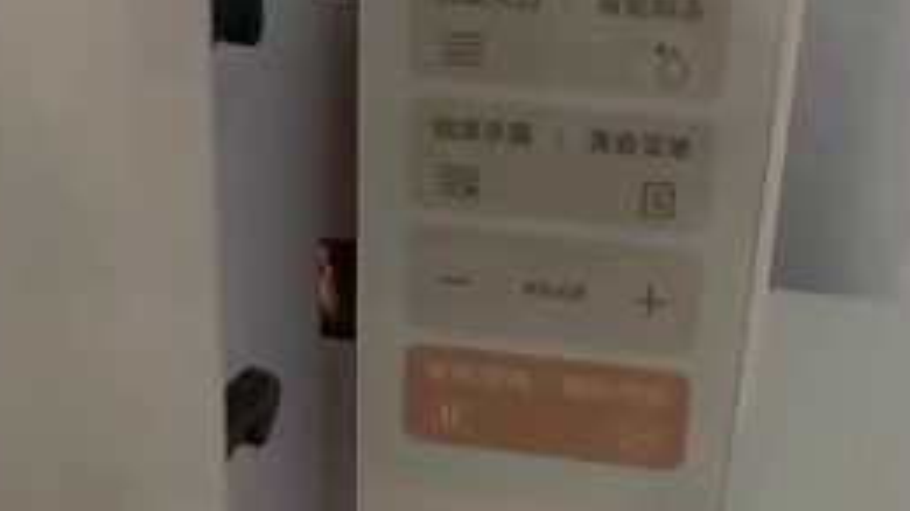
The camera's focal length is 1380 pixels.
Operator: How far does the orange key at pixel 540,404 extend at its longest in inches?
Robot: 2.3 inches
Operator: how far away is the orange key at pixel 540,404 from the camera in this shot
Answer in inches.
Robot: 11.2 inches
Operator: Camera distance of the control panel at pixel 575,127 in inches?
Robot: 10.3 inches
